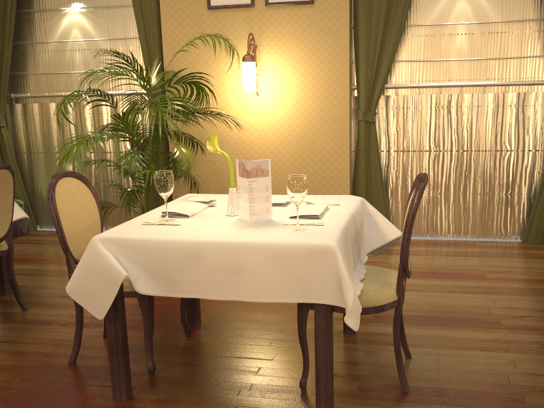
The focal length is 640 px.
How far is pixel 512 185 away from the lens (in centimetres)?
539

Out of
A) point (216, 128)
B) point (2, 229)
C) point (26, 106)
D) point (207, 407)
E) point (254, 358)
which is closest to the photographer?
point (207, 407)

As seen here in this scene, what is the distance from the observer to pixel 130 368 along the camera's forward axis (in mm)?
2829

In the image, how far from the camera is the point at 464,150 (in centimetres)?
543

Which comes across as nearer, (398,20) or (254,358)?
(254,358)

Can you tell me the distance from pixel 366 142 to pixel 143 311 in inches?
120

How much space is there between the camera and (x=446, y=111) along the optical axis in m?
5.42

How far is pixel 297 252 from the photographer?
2440 mm

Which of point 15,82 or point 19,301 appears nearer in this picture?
point 19,301

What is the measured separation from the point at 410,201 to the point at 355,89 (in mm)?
2931

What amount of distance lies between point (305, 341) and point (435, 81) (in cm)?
336

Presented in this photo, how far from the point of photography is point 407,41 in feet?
17.8

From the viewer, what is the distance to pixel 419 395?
275 cm

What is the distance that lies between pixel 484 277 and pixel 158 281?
268 centimetres

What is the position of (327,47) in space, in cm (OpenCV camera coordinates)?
(46, -130, 537)

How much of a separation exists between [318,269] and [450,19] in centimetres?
363

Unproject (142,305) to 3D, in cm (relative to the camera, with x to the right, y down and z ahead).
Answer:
(-61, 48, 298)

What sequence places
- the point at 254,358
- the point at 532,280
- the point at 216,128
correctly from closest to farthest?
the point at 254,358
the point at 532,280
the point at 216,128

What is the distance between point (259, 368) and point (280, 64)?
10.2 feet

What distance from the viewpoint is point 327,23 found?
210 inches

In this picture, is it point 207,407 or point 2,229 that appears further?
point 2,229

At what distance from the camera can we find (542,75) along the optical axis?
5232 millimetres

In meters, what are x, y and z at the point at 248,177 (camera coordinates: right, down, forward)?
(-0.10, -0.12, 2.79)
